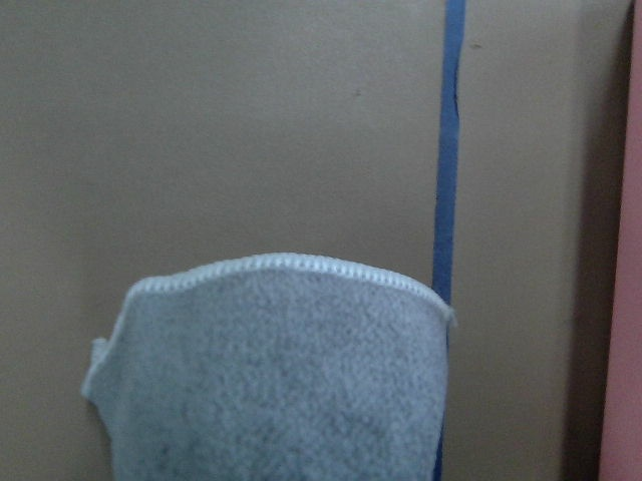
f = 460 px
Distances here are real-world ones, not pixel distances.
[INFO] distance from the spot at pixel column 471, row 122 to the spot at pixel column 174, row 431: 18.0 centimetres.
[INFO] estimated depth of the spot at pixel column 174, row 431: 14.6 centimetres.
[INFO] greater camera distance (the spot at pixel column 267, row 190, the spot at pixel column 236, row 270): The spot at pixel column 267, row 190.
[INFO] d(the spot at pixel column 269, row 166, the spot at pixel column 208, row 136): 3.0 centimetres.
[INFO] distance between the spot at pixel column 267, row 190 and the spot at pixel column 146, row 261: 6.1 centimetres.
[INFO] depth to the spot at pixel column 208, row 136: 20.5 centimetres.
